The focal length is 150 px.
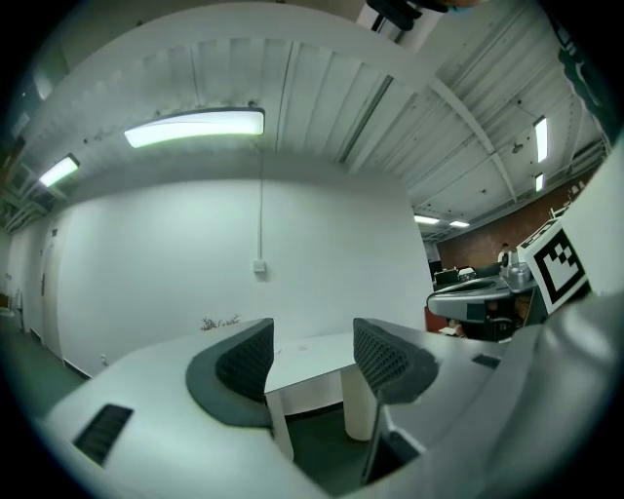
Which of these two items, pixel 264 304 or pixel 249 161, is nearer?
pixel 264 304

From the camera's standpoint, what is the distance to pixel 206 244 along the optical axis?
1.035 meters

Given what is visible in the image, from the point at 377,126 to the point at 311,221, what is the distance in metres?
1.131

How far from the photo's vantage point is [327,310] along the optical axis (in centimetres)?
115.2

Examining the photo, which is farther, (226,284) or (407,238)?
(407,238)

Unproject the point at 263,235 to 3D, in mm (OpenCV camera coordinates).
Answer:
(-423, -104, 1188)

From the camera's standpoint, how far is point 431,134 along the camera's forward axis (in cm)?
125.7

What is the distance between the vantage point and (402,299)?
54.46 inches

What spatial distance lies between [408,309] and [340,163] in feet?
6.212

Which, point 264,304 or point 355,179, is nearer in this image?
point 264,304

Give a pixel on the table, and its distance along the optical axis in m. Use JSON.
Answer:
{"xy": [310, 356], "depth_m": 0.732}

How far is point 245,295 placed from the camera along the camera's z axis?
1020mm

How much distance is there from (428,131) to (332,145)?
1.217 meters

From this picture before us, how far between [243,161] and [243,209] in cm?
60.3

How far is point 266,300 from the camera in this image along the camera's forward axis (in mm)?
1054

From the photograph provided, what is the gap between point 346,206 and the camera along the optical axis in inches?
59.56

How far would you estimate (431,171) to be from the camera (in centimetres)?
187.9

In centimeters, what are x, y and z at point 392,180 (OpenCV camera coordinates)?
(114.4, -99.0, 192.0)
